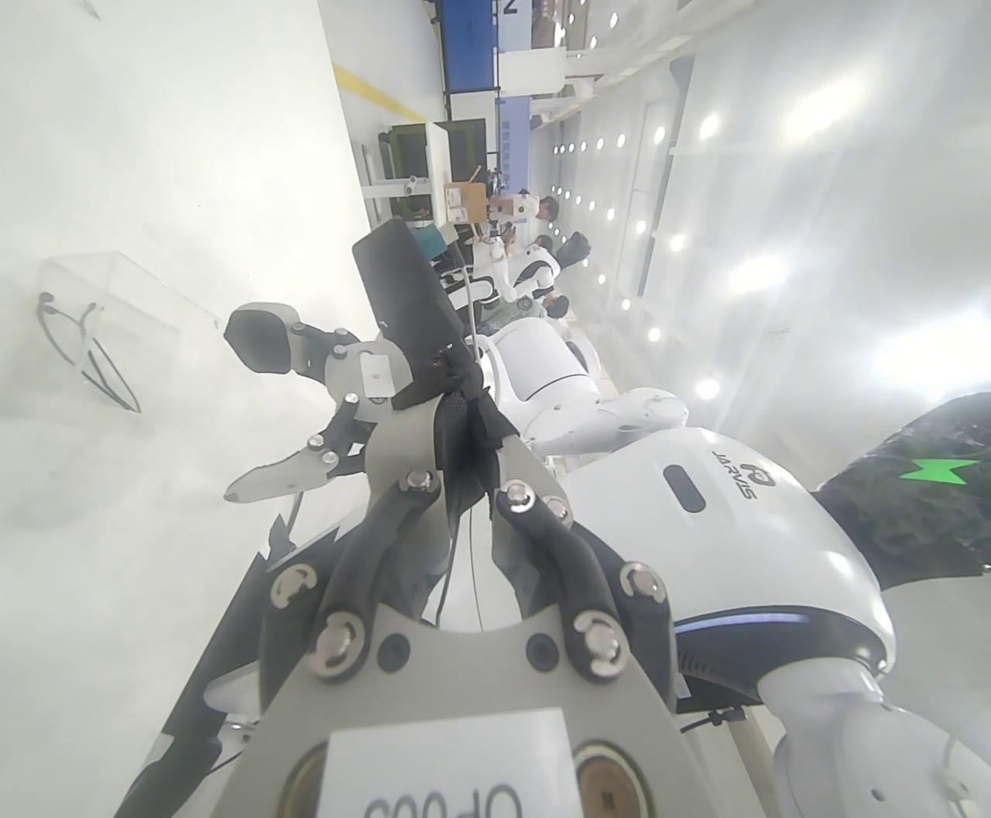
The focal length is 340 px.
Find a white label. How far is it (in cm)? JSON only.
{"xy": [507, 765], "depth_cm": 4.7}
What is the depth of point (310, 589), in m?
0.073
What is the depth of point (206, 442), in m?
0.308
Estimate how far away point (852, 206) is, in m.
3.030
